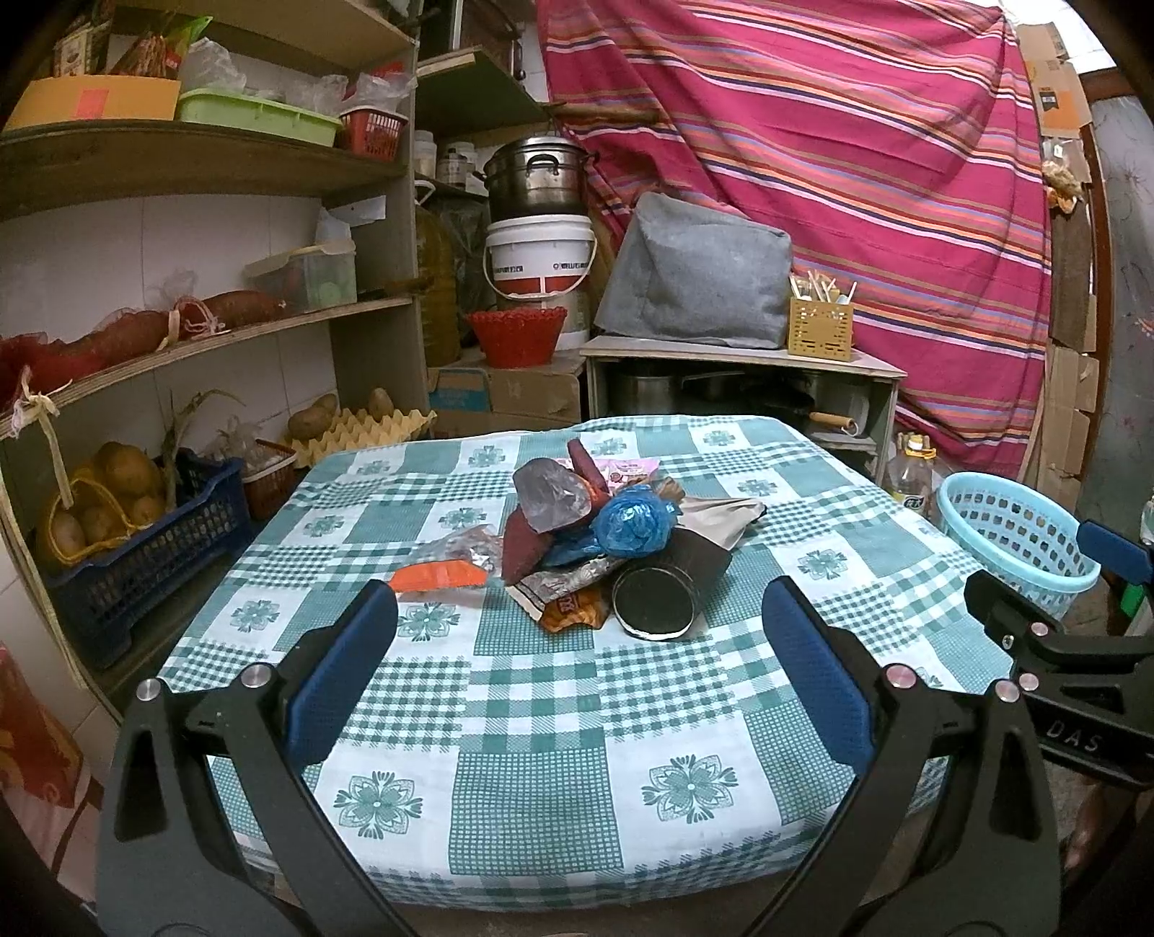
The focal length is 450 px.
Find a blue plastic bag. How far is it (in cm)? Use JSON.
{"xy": [635, 525], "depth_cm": 24.5}
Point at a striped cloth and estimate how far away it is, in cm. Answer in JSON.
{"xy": [907, 190], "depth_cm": 89.8}
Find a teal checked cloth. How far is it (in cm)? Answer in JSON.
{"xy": [506, 766], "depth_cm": 19.0}
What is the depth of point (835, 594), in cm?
29.0
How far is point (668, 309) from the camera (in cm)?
103.2
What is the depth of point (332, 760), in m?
0.178
